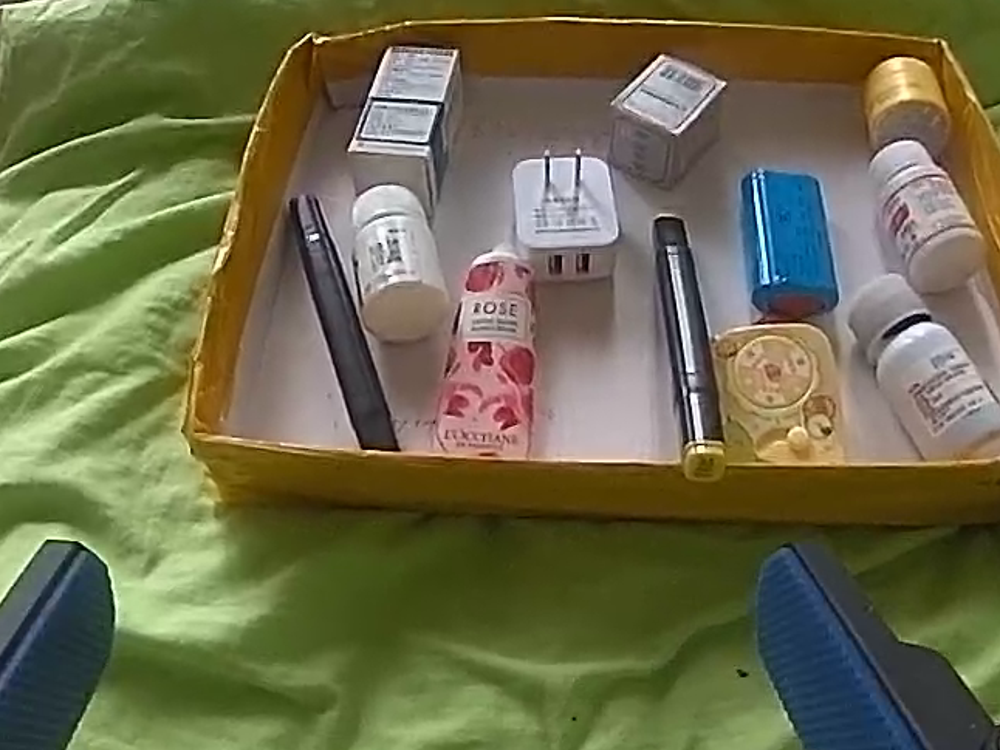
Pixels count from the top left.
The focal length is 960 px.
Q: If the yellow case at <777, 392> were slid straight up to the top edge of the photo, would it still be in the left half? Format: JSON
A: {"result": "no"}
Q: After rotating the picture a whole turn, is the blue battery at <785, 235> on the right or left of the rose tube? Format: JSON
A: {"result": "right"}
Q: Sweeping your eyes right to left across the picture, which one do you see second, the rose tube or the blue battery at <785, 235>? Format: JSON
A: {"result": "the rose tube"}
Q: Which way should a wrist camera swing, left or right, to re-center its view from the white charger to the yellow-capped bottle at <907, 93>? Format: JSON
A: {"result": "right"}
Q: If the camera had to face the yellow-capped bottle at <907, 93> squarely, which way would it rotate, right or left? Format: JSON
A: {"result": "right"}
